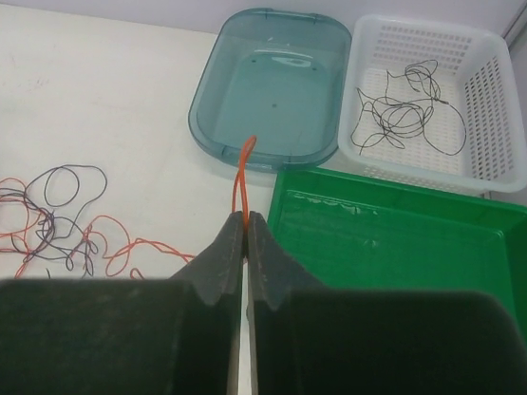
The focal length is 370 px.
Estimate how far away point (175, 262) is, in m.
0.556
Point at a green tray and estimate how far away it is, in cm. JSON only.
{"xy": [362, 232], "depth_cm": 57.5}
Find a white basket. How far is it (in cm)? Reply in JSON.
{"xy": [474, 75], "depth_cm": 70.2}
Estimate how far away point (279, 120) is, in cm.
69.8
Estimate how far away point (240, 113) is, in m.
0.708
